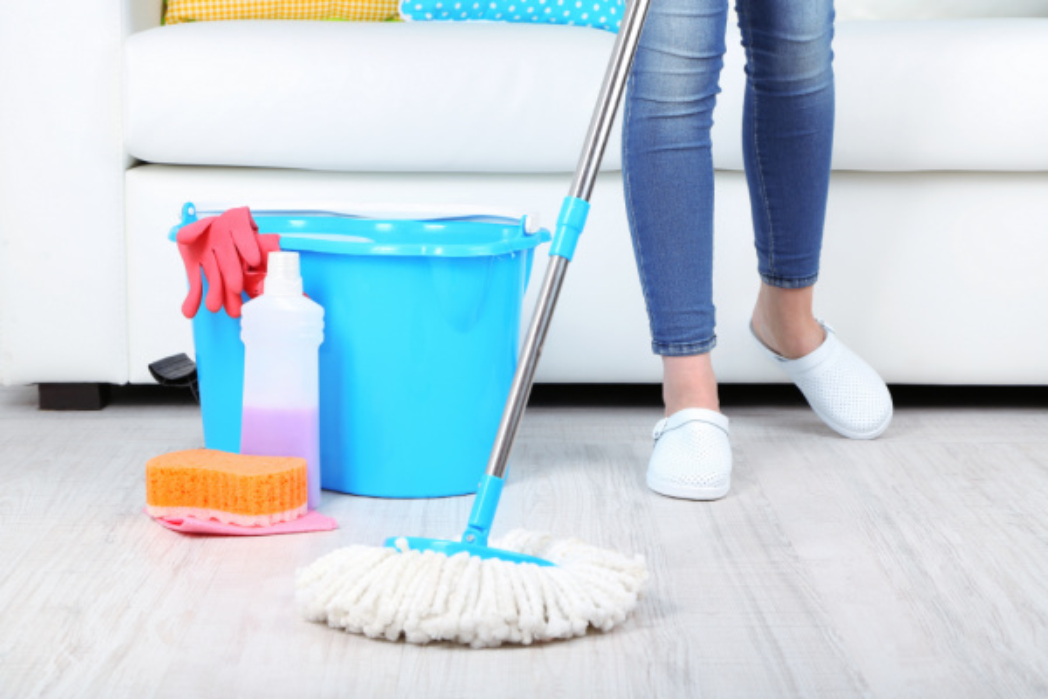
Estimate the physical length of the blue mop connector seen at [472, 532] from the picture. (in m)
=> ~0.14m.
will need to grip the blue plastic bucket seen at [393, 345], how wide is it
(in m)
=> ~0.39m.
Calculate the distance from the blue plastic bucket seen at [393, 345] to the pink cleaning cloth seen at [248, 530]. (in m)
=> ~0.24m.
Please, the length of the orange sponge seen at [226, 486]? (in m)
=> ~0.15m.
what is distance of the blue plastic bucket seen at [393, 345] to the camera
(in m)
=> ~1.90m.
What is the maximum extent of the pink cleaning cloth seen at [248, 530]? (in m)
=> ~0.17m.
